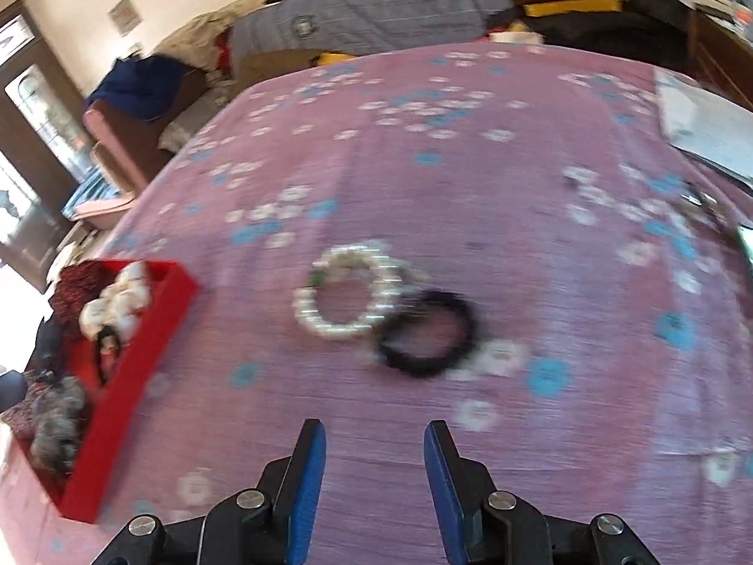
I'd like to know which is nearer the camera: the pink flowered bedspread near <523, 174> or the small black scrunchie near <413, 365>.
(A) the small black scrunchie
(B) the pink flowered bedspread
(A) the small black scrunchie
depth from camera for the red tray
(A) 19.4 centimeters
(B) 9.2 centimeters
(A) 19.4 centimeters
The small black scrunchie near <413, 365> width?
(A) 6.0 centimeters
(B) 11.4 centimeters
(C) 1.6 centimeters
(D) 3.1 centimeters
(A) 6.0 centimeters
